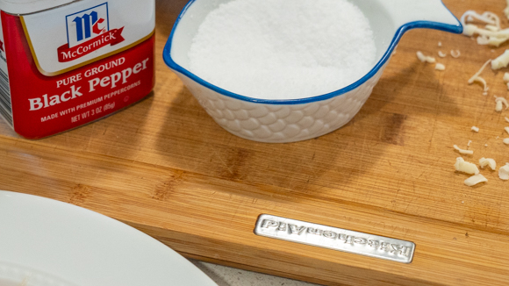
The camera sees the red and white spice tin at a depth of 47 centimetres.
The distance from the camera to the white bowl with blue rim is 49 centimetres.
